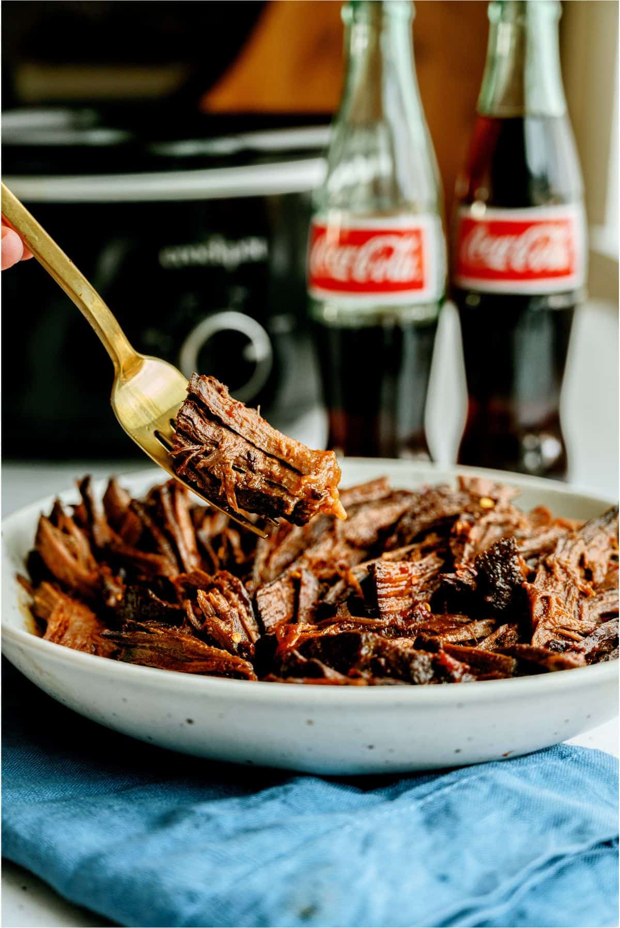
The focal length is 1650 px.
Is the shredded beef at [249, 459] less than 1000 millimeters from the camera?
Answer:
yes
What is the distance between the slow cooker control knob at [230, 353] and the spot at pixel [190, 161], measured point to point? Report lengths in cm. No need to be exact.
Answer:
It comes to 10 centimeters.
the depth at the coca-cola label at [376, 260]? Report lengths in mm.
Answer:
Estimated at 784 millimeters.
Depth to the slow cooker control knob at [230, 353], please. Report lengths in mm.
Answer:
Somewhere near 817 millimeters.
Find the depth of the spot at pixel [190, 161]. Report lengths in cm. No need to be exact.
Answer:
Close to 80 centimeters.
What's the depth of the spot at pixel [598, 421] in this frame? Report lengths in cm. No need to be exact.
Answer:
Roughly 93 centimeters from the viewpoint.
